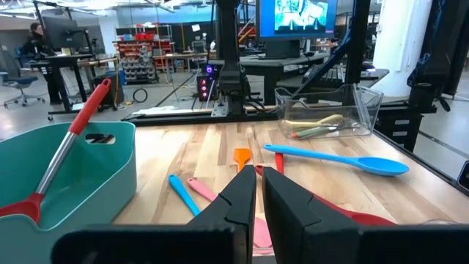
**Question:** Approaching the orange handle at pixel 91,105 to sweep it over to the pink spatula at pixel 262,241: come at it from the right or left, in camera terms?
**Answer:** left

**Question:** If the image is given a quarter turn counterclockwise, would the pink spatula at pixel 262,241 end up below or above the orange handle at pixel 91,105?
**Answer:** above

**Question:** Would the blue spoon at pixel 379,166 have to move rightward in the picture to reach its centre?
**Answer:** no

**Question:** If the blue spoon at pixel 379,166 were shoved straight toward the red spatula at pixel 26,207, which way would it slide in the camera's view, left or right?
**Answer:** left

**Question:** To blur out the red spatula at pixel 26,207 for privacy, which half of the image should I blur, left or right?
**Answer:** left

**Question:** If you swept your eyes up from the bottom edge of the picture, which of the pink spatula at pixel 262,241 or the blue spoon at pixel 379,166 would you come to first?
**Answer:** the pink spatula

